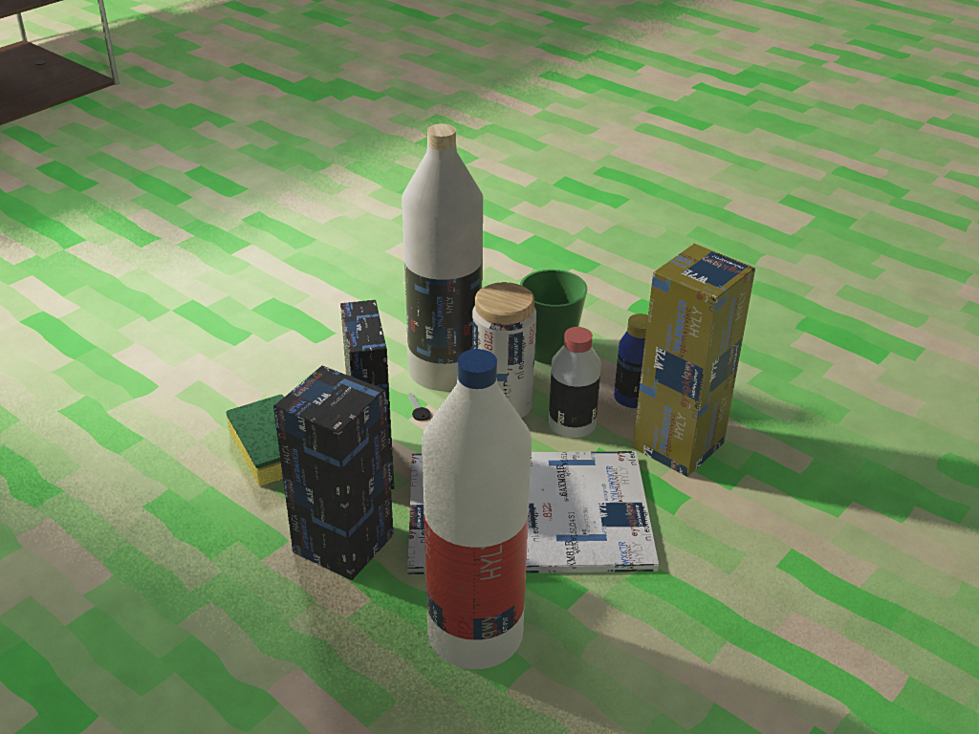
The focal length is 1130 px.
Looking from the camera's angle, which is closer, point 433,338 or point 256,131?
point 433,338

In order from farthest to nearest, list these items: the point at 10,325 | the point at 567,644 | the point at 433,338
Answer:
the point at 10,325, the point at 433,338, the point at 567,644

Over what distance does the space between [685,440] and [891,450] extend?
0.813 ft

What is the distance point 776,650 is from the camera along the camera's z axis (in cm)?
103.1

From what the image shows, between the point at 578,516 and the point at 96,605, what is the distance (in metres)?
0.475

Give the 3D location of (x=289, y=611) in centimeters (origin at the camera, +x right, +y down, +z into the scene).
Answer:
(-18.8, 22.9, 106.1)

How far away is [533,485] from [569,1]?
4.957 feet

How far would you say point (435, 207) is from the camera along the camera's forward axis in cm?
118.8

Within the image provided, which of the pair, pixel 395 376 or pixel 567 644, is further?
pixel 395 376

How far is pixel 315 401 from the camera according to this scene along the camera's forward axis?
101.2 cm

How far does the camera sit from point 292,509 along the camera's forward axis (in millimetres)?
1080

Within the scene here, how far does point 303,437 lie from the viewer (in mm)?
1008

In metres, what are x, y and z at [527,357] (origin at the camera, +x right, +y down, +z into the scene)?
(0.041, -0.010, 1.235)

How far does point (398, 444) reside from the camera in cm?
125.2

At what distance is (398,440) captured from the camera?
1258 millimetres

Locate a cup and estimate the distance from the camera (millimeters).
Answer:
[554,315], 1318 millimeters

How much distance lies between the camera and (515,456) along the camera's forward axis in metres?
0.880

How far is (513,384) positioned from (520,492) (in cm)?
35.1
